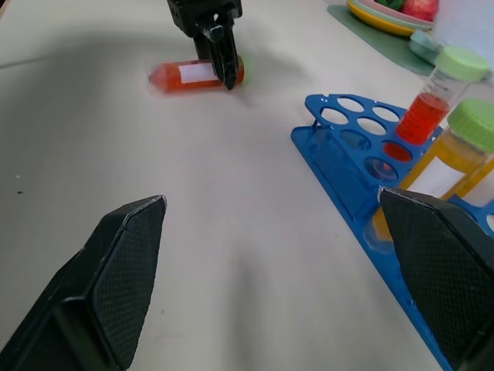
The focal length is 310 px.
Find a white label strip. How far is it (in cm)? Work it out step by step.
Location: (438, 178)
Edges: (423, 171), (447, 192)
Apparent size = √((447 − 423)² + (192 − 171)²) = 32 px
Real size ≈ 1.8 cm
Depth = focal length × real size / apparent size = 310 × 1.8 / 32 = 17.4 cm
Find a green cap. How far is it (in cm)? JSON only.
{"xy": [471, 120], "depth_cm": 15.3}
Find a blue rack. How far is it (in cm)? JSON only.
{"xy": [345, 156], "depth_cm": 23.9}
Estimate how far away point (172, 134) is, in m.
0.271
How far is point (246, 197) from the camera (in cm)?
23.9
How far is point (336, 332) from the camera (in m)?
0.178
